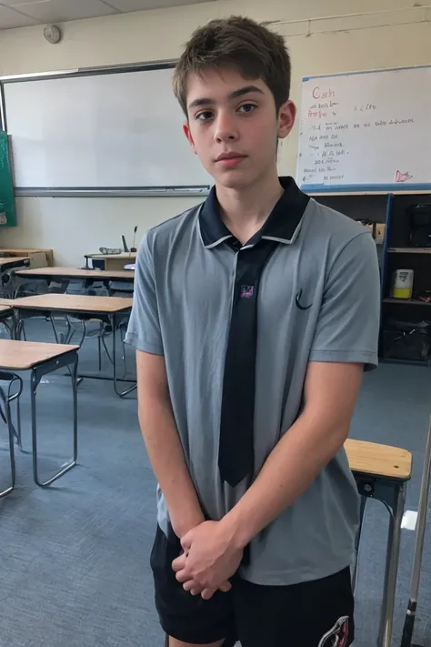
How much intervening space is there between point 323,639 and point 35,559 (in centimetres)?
145

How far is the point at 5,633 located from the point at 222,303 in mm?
1424

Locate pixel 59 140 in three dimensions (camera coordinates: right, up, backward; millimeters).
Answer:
(-1893, 2219, -5906)

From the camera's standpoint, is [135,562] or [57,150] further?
[57,150]

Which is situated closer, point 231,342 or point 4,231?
point 231,342

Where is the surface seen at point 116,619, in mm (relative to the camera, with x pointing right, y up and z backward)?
(-320, -957, -1576)

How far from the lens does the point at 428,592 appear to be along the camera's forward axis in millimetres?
1694

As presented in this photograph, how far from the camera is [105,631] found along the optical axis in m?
1.53

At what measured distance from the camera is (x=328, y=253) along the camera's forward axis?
722 mm

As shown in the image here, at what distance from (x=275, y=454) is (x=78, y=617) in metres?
1.26

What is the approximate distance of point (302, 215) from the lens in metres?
0.77

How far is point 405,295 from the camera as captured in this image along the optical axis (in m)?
4.55

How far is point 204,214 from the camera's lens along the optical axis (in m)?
0.83

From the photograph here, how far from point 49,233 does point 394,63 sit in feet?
14.3

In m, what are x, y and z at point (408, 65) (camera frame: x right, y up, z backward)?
(1.78, 2.38, -4.49)

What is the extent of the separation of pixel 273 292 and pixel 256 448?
0.81 ft

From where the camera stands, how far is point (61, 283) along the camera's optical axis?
4.93m

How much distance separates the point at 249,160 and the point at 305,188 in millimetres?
4308

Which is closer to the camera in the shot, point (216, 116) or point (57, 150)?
point (216, 116)

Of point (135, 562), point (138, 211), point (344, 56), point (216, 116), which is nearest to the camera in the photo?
point (216, 116)

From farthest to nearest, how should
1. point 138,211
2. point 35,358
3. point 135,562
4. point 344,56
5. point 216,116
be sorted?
point 138,211, point 344,56, point 35,358, point 135,562, point 216,116

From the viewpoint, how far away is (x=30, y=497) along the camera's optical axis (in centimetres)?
227

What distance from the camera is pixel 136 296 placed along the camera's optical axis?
87cm
